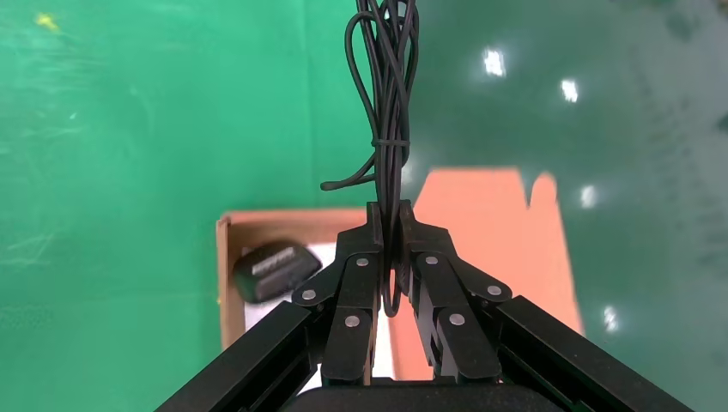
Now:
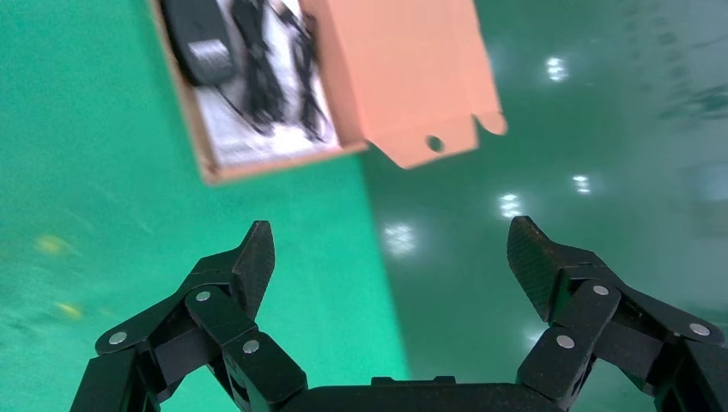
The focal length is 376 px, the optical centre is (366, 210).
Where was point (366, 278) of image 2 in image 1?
out of view
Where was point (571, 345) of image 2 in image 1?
on the gripper
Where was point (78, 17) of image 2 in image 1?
[89, 239]
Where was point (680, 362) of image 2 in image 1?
on the gripper
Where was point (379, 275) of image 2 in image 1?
out of view
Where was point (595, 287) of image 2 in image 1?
on the gripper
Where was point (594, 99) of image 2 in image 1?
[652, 349]
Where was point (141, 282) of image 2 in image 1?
out of view
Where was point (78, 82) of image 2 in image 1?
[56, 329]
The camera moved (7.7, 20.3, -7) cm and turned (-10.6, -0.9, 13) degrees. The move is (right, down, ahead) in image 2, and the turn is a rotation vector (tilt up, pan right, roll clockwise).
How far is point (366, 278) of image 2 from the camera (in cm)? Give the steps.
In image 1: out of view, so can't triangulate
Depth by eye ≈ 46.3 cm
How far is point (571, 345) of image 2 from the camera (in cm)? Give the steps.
In image 1: it moves with the camera, so can't triangulate
Depth by eye ≈ 8.0 cm
